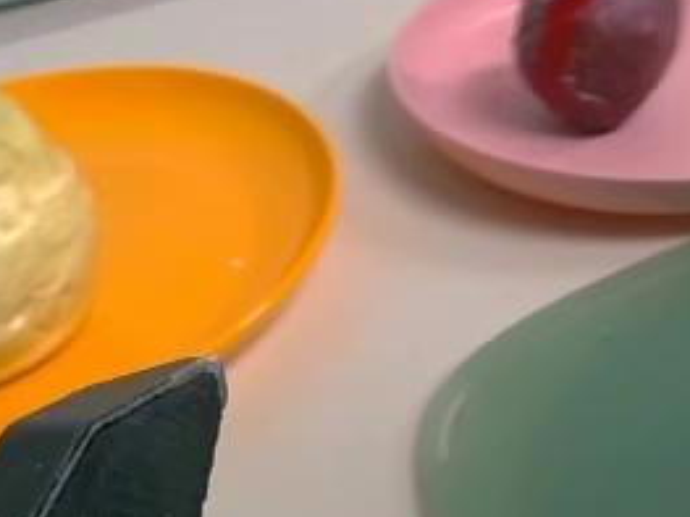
Need the closer of the point at (101,30) and the point at (523,276) to the camera. Return JSON.
Answer:
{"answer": "point at (523,276)"}
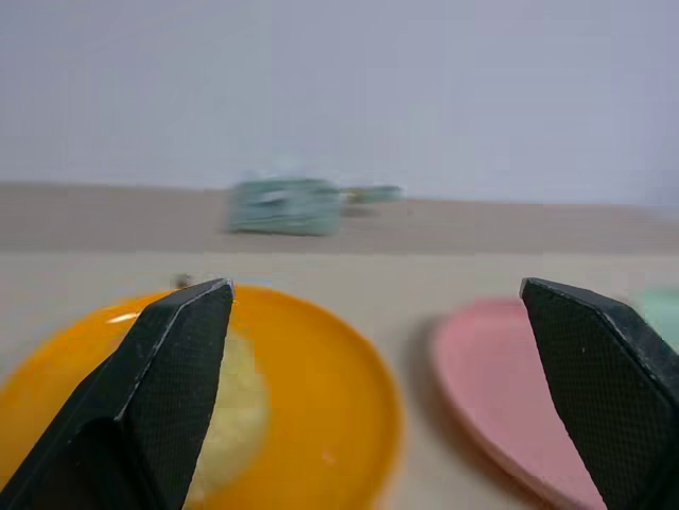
Need the closer of the point at (455,368) and the point at (238,182) to the camera. Return JSON.
Answer:
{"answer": "point at (455,368)"}
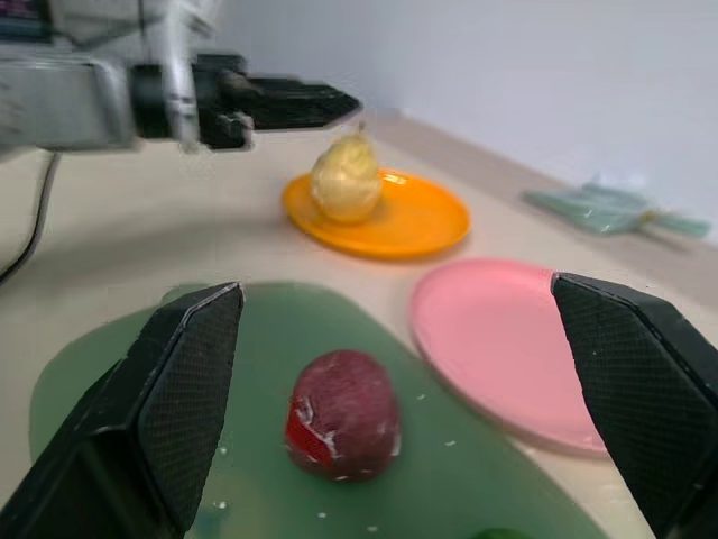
Need the closer of the point at (513,203) and the point at (571,338) to the camera. Return JSON.
Answer:
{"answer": "point at (571,338)"}
